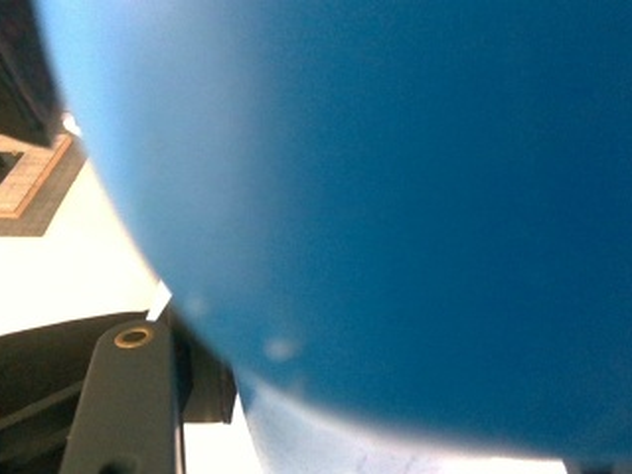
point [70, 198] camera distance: 1.46m
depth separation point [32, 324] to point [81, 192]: 0.36m
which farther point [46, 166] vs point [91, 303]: point [46, 166]
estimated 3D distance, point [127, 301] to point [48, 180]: 0.68m
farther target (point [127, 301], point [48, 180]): point [48, 180]
